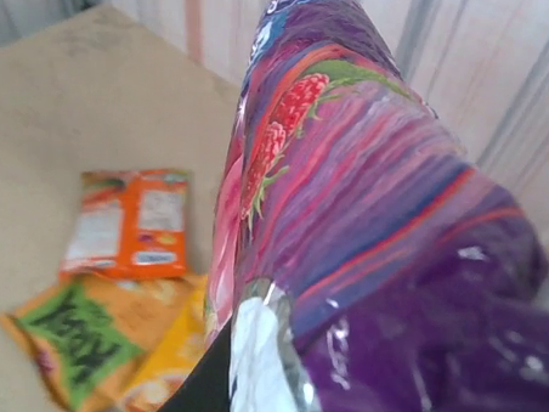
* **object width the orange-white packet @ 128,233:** 120 millimeters
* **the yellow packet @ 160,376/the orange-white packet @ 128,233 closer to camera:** the yellow packet
